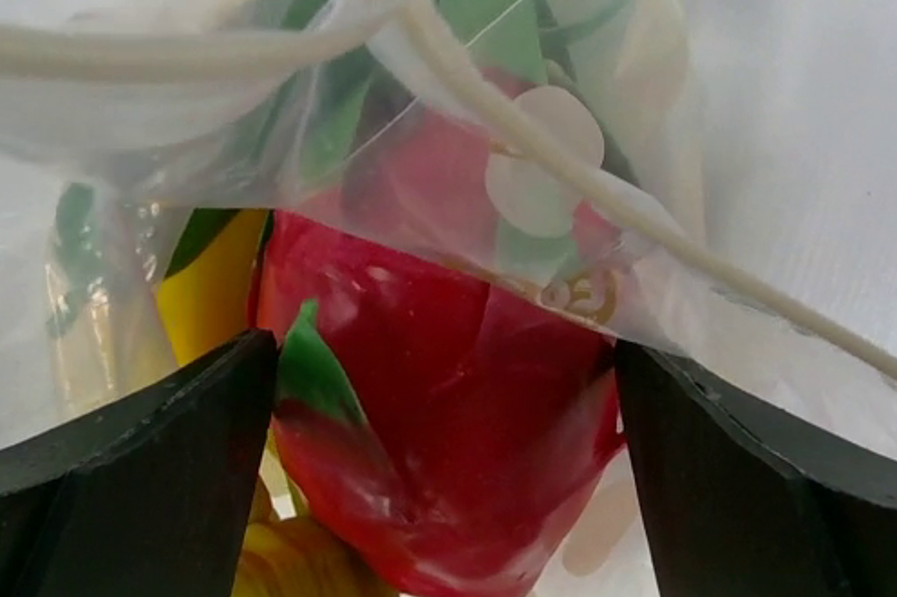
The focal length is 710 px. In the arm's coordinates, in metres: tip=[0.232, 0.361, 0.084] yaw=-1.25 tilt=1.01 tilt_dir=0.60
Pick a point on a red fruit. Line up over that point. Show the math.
Red fruit: pixel (443, 438)
Going straight down, the gripper lands at: (443, 342)
Gap right in the picture: about 0.011 m
Gap up in the picture: about -0.015 m
Picture right, in the arm's axes = (cos(yaw), sin(yaw)) = (cos(-1.25), sin(-1.25)) = (0.315, -0.949)
Picture up, in the arm's axes = (-sin(yaw), cos(yaw)) = (0.949, 0.315)
Move = gap right * picture right + gap up * picture up = 0.011 * (0.315, -0.949) + (-0.015) * (0.949, 0.315) = (-0.011, -0.015) m
Target = tip + move = (0.232, 0.361) + (-0.011, -0.015) = (0.221, 0.346) m
Length of the move = sqrt((-0.011)^2 + (-0.015)^2) = 0.019 m
Lined up before moving (within 0.02 m)? 0.019 < 0.02, so yes
